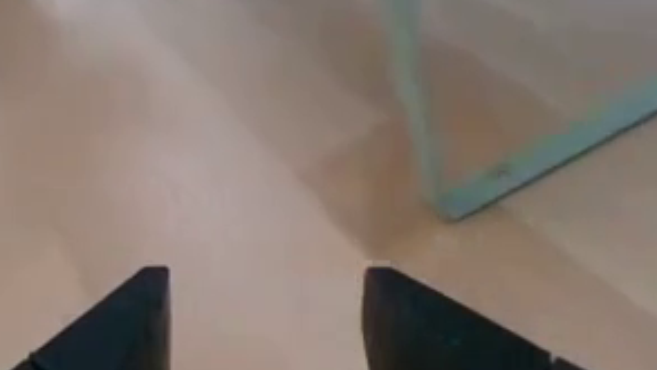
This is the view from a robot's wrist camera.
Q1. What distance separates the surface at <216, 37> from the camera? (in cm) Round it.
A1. 39

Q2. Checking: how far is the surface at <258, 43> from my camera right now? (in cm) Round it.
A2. 38

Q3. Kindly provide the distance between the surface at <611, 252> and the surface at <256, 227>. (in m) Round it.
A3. 0.12

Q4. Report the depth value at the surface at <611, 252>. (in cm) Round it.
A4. 24

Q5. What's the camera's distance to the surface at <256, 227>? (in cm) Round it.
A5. 27

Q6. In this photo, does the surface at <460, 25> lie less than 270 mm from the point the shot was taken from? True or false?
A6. false

